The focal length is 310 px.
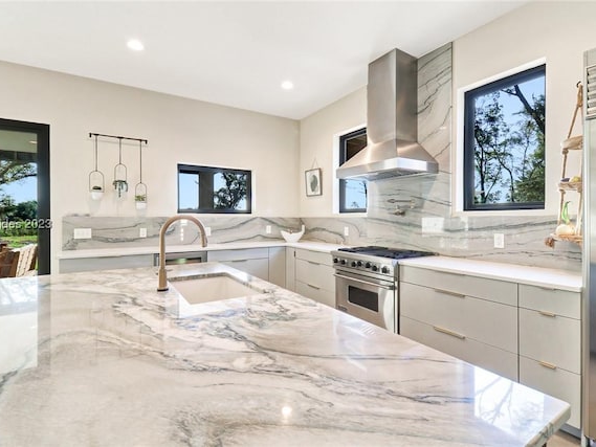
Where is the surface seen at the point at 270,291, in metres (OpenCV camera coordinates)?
(-0.12, 0.30, 1.39)

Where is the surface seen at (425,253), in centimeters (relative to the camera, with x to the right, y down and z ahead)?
(114, 27, 273)

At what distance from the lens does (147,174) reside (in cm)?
367

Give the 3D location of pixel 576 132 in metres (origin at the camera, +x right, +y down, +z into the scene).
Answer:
(1.74, -0.57, 1.88)

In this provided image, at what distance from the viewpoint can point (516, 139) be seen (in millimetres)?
2348

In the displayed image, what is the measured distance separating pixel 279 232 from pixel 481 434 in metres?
4.15

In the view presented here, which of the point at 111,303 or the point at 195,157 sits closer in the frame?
the point at 111,303

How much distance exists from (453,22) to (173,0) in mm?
2065

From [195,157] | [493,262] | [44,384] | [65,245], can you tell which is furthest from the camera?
[195,157]

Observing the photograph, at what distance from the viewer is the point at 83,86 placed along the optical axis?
11.0 feet

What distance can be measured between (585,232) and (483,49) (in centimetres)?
172

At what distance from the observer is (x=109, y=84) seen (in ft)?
11.4

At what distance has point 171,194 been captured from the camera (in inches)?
150

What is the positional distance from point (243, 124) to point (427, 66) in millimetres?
2433

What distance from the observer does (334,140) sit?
404cm

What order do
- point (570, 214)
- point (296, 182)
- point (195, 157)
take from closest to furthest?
point (570, 214) → point (195, 157) → point (296, 182)

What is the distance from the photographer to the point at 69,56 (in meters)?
2.92

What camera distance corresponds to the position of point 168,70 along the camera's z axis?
3174 mm

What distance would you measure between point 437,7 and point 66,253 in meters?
3.71

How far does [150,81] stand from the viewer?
11.2ft

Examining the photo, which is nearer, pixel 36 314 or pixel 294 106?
pixel 36 314

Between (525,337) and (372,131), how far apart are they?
2123 millimetres

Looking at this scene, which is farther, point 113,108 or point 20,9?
point 113,108
